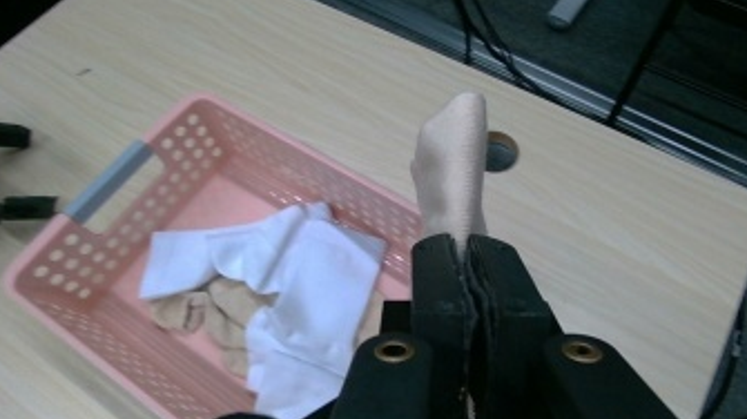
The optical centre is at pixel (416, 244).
Question: how far is the beige sock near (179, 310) from the camera along each axis (x right, y down, z forward)? give three numbers in centimeters.
Answer: -19.5, 5.5, 39.8

